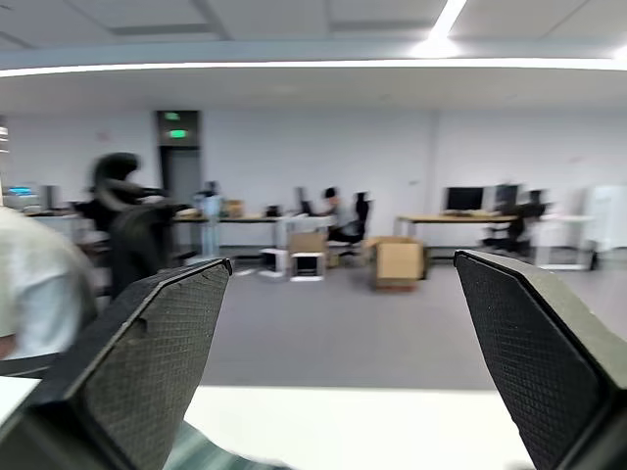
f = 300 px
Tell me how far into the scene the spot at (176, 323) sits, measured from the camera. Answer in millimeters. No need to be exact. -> About 70 mm
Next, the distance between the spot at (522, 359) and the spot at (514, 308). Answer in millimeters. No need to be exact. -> About 11 mm
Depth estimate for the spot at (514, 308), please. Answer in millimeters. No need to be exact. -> About 69 mm
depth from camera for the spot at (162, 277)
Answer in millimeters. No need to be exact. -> About 72 mm
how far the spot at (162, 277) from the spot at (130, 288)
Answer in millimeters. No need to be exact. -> About 7 mm
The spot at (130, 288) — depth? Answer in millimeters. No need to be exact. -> About 69 mm
